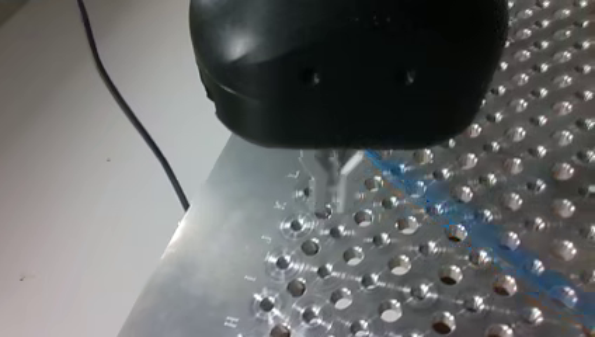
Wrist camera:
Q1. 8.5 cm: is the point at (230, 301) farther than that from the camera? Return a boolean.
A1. true

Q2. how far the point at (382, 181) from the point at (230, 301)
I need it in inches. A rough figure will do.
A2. Estimated: 4 in.

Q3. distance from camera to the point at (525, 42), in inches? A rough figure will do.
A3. Somewhere near 10 in.

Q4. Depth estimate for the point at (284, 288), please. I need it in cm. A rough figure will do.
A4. Around 19 cm.

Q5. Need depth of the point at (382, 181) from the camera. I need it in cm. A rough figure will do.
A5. 21 cm.

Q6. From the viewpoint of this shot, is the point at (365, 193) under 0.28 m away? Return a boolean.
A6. true

